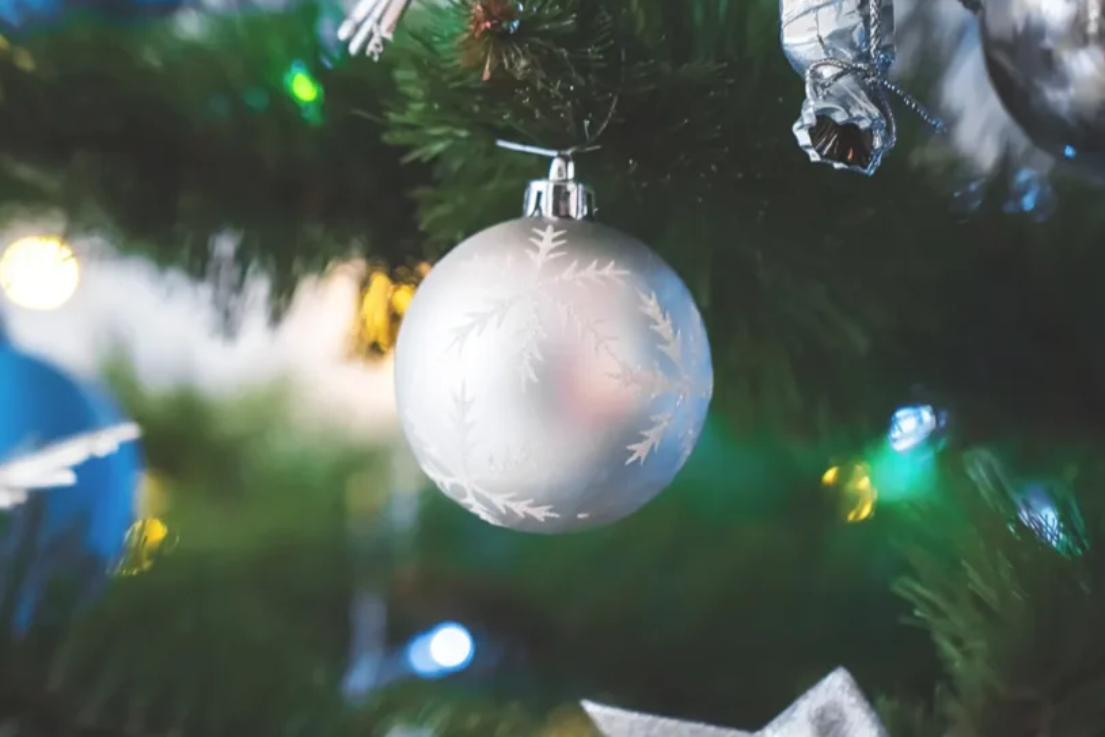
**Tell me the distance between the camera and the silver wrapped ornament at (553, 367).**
Looks like 13.6 inches.

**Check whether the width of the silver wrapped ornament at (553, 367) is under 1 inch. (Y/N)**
N

